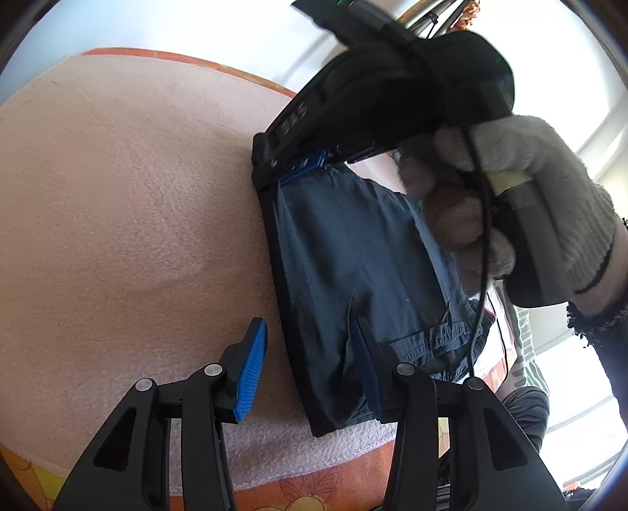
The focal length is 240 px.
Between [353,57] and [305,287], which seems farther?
[305,287]

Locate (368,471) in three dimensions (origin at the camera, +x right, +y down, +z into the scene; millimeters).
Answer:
(38, 137, 117)

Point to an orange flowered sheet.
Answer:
[306,484]

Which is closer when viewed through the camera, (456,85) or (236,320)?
(456,85)

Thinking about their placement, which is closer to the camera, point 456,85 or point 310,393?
point 456,85

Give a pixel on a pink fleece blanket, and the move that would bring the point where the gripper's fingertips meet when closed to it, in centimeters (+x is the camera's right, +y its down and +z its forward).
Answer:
(130, 197), offset (-11.4, -7.8, -1.1)

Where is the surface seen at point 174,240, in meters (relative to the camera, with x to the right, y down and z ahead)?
(-0.080, -0.015, 0.127)

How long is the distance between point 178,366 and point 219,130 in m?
0.205

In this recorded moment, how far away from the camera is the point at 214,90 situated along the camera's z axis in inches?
9.24

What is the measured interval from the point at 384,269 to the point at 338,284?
2.46 inches

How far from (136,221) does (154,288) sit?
4.4cm

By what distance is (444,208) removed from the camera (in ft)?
0.322

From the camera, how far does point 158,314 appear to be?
0.103 m

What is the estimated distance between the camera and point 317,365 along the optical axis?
0.130 m

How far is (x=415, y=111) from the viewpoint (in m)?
0.073

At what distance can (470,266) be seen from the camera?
0.329 feet

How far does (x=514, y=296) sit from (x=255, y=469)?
153mm

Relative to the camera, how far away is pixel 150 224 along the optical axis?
121 millimetres

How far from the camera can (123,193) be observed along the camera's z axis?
0.384 ft
